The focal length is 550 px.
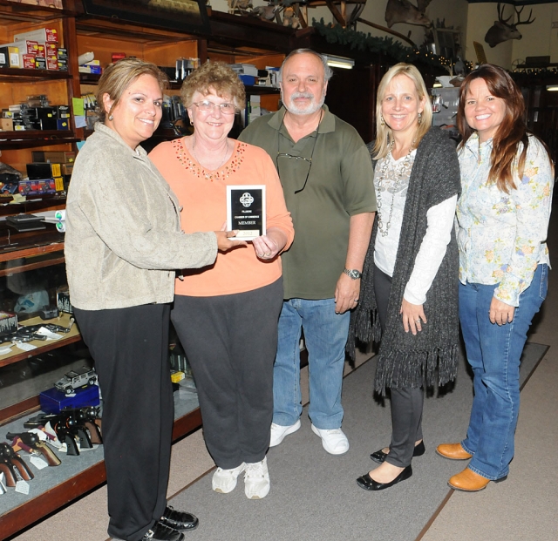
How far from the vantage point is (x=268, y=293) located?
6.98ft

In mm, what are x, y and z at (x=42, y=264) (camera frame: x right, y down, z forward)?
(-932, -24, 2184)

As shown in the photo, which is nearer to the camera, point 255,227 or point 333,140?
point 255,227

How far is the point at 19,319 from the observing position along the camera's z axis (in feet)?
7.49

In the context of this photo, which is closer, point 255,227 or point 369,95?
point 255,227

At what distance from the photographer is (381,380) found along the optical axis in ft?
7.38

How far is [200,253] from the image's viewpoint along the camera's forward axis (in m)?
1.76

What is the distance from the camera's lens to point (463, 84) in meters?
2.14

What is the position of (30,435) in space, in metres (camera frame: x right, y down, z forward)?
(-1.05, 0.70, 2.35)

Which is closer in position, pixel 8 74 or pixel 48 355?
pixel 48 355

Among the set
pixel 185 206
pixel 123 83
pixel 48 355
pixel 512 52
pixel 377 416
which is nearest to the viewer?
pixel 123 83

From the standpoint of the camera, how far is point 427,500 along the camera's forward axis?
2.31 metres

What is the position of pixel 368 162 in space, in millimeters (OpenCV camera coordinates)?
(364, -440, 2258)

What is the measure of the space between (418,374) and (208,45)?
3259 millimetres

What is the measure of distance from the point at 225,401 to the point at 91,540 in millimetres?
715

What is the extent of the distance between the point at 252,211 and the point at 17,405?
4.42 ft

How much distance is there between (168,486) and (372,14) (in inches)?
276

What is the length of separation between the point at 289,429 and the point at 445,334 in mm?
1032

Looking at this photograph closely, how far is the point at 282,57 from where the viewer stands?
470cm

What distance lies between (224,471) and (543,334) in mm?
3038

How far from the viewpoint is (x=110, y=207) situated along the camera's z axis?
158 cm

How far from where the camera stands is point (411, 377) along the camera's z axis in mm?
2184

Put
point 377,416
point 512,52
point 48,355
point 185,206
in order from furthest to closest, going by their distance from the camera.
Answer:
1. point 512,52
2. point 377,416
3. point 48,355
4. point 185,206
